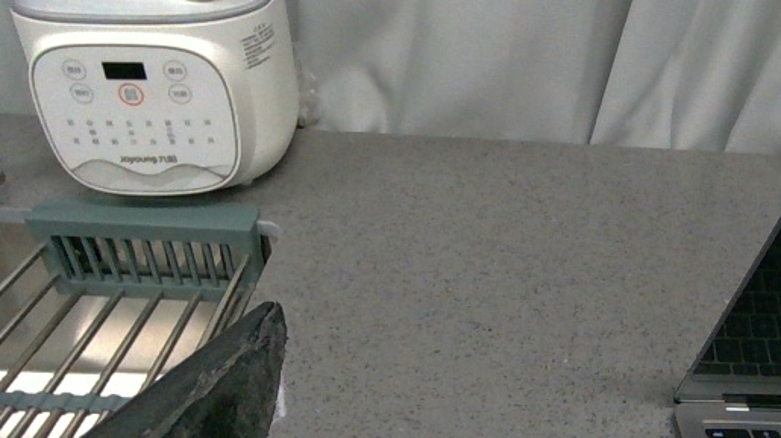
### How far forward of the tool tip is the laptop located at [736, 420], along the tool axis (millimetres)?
About 186mm.

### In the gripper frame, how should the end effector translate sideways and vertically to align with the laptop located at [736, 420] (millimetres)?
Right: 157mm and down: 239mm.

